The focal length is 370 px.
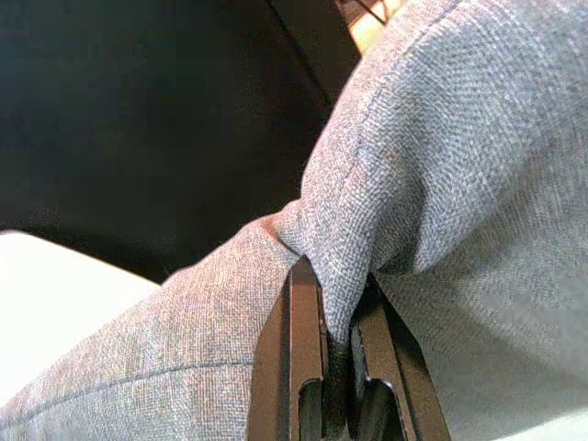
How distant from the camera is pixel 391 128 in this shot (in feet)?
0.23

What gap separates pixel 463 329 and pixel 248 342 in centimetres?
6.2

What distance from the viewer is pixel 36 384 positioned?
0.438 feet

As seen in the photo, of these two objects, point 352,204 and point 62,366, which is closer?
point 352,204

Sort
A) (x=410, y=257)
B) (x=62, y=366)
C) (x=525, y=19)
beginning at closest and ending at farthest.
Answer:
(x=525, y=19) → (x=410, y=257) → (x=62, y=366)

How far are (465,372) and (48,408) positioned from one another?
0.14 metres

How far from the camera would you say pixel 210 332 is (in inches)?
4.10

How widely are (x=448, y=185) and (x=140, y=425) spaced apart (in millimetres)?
101

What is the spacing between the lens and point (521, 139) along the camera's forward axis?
6.6 centimetres

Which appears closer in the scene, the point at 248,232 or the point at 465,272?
the point at 465,272

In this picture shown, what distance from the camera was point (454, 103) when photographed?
6.8 centimetres

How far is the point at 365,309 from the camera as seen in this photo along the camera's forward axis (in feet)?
0.26

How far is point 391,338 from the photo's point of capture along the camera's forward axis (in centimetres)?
7.4

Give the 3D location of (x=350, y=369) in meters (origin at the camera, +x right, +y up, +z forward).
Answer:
(0.012, -0.032, 0.077)

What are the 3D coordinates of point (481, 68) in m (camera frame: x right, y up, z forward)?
(0.033, 0.026, 0.065)

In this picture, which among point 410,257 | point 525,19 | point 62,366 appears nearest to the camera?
point 525,19

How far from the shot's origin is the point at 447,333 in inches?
4.32

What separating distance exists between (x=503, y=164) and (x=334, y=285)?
1.53 inches

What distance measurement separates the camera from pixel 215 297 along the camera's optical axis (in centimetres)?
11.2

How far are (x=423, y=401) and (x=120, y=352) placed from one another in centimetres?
9.0

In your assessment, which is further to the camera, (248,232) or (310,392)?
(248,232)

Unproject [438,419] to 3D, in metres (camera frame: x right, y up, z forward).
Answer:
(0.024, -0.034, 0.062)
